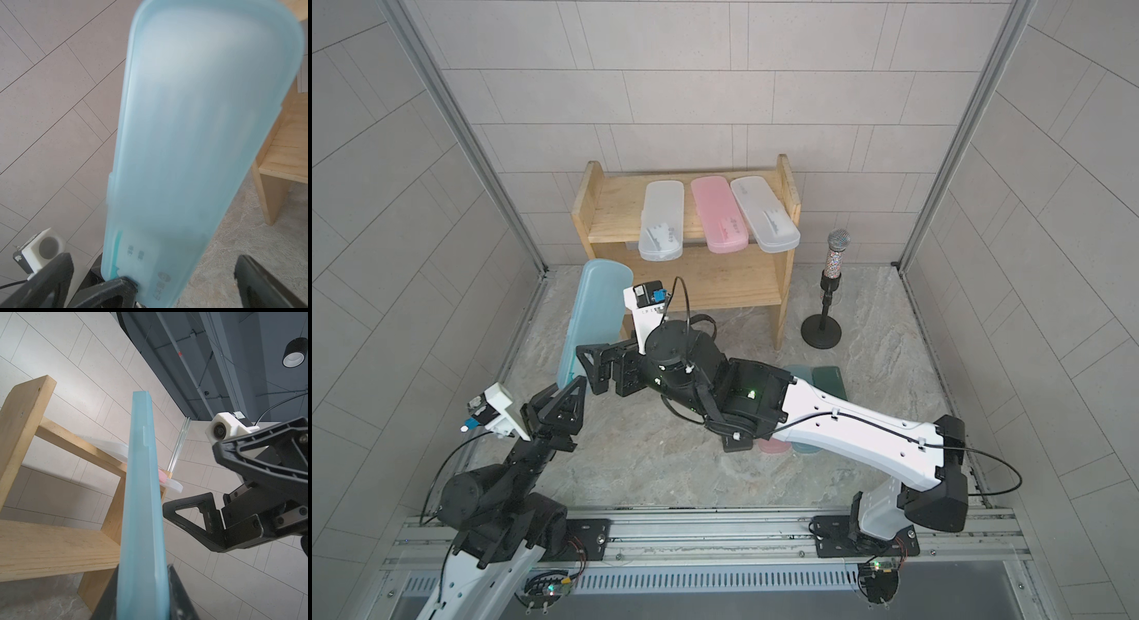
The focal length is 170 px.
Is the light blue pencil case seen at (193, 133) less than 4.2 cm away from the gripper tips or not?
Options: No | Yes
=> No
